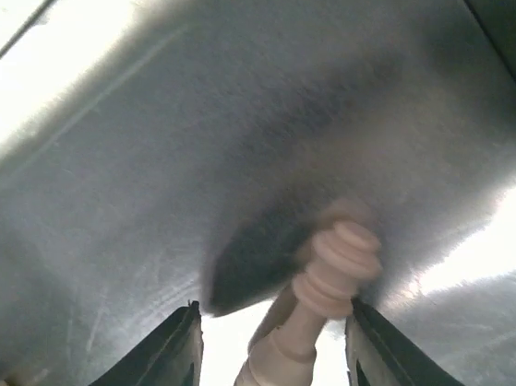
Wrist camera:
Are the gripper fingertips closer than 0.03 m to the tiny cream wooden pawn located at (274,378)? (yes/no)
Yes
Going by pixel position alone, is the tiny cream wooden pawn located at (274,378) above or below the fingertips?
Below
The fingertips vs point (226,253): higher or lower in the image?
Lower
